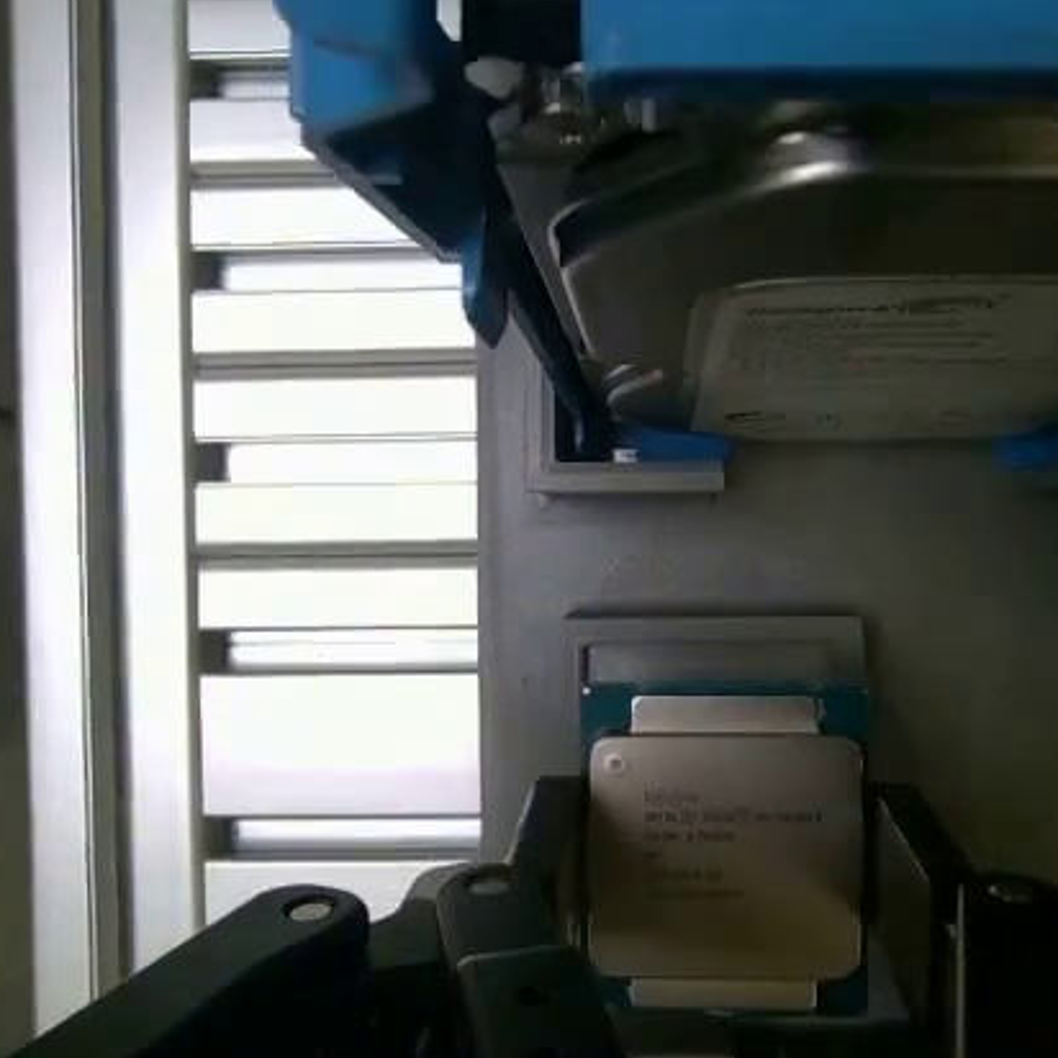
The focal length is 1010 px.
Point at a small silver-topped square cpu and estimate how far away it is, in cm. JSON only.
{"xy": [725, 853], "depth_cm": 13.9}
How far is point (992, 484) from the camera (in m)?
0.200
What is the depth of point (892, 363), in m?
0.118
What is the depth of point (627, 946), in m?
0.139
